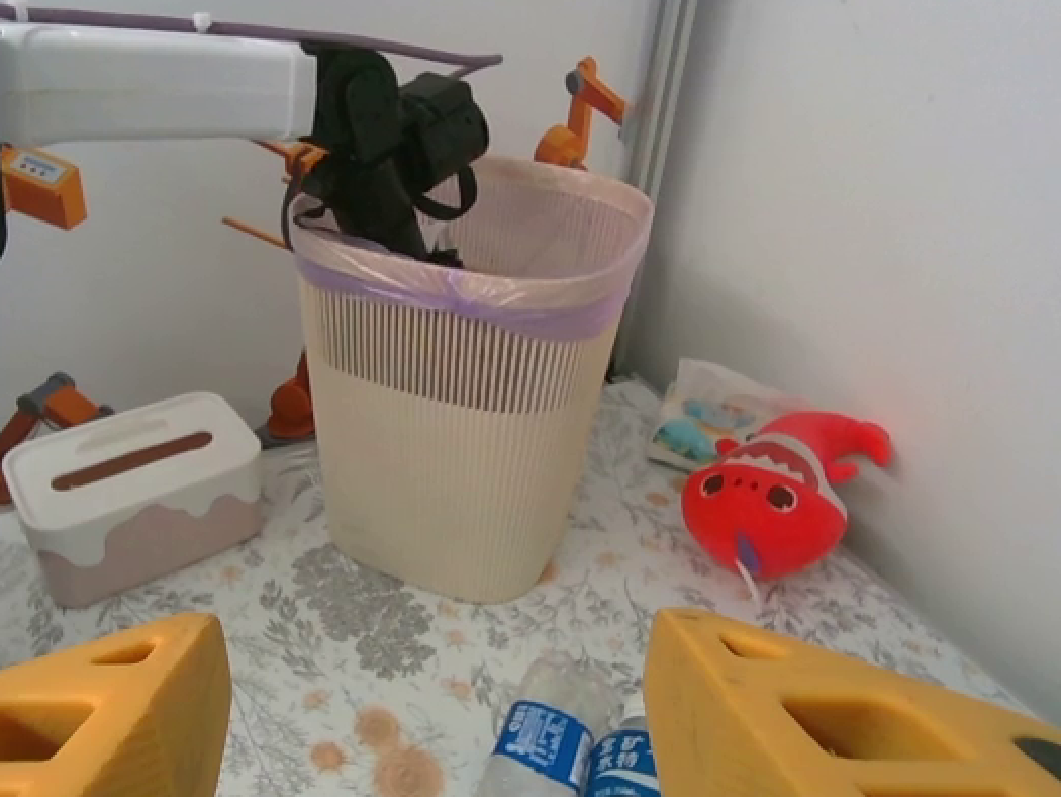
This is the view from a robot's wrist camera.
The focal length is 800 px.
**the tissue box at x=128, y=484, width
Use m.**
0.186 metres

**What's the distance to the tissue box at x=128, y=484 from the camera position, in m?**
0.623 metres

